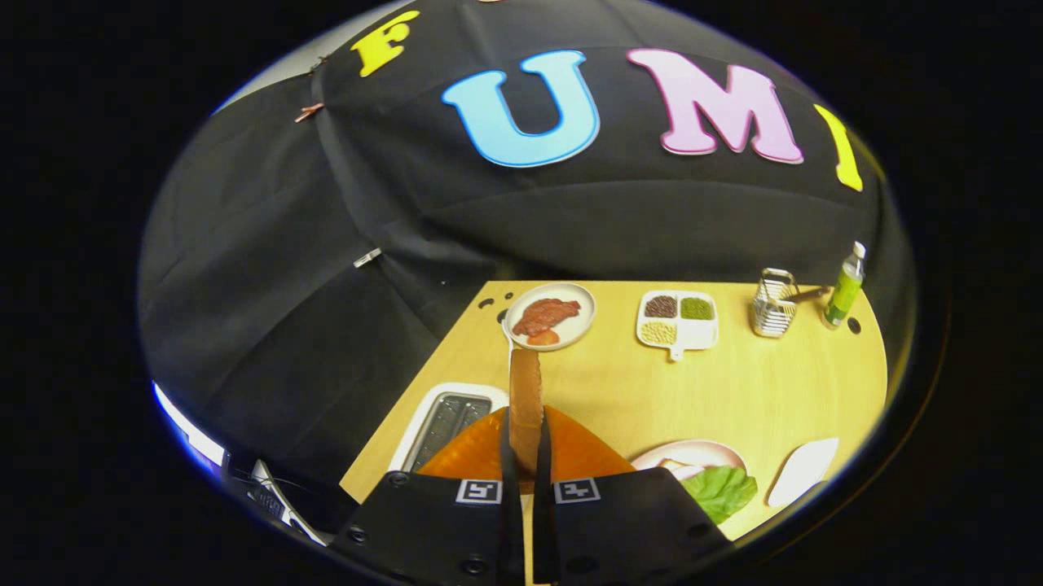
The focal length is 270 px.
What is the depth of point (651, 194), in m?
0.48
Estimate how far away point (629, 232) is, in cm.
56.4
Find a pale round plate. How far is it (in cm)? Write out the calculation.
Location: (566, 291)
Opposite edges: (504, 331), (594, 303)
Size in pixels = √((594 − 504)² + (331 − 303)²) = 94 px
Real size ≈ 21.1 cm
Depth = focal length × real size ÷ size in pixels = 270 × 21.1 ÷ 94 = 60.6 cm
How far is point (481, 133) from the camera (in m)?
0.47
